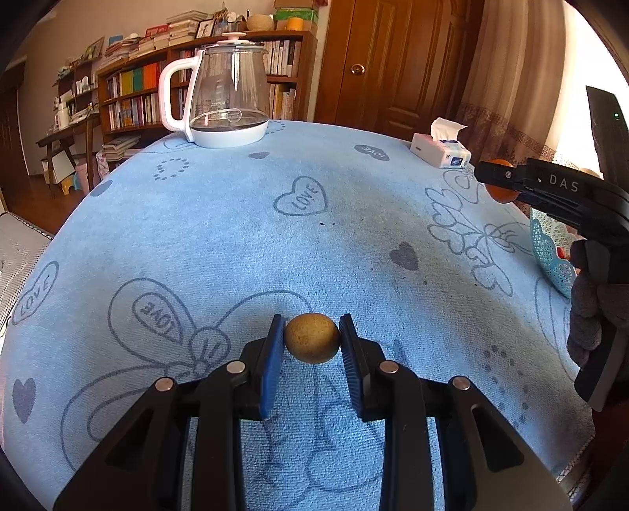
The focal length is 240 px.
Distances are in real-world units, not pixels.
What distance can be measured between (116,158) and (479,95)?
2344 mm

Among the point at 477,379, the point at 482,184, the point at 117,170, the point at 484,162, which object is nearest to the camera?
the point at 477,379

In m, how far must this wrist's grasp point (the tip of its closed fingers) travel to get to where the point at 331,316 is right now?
0.035

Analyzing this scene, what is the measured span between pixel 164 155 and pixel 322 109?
1.201m

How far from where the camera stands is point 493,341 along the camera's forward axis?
0.155 metres

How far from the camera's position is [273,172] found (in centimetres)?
29.4

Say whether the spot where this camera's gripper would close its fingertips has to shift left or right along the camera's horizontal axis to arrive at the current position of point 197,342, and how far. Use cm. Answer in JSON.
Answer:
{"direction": "left", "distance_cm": 7.1}

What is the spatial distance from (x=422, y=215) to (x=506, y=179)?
140 mm

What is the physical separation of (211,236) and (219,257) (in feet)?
0.091

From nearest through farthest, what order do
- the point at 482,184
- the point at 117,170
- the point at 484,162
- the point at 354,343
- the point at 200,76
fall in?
the point at 354,343 → the point at 484,162 → the point at 117,170 → the point at 200,76 → the point at 482,184

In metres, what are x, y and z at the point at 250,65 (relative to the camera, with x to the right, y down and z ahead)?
(-0.102, -0.322, 0.295)

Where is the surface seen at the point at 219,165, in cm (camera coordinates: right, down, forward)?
(-12.5, -12.7, 29.4)

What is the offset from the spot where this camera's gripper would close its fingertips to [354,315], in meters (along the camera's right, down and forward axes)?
(0.029, 0.005, 0.034)

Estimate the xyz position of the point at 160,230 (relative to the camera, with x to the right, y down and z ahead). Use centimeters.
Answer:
(-14.2, -2.7, 19.3)

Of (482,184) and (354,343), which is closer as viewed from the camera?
(354,343)

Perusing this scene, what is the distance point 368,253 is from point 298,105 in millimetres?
1148

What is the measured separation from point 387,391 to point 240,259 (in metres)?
0.149

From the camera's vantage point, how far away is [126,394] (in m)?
0.091

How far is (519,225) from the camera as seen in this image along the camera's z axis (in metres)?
0.324

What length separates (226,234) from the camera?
20.4 cm

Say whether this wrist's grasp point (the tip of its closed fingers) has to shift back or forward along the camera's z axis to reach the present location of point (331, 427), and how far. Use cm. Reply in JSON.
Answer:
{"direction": "back", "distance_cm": 2.5}

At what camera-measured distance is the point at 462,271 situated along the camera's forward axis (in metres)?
0.214

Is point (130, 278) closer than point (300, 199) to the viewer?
Yes

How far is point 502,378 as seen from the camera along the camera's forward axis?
0.129 metres

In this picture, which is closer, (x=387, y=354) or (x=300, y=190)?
(x=387, y=354)

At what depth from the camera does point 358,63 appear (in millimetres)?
993

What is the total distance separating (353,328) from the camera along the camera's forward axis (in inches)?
4.19
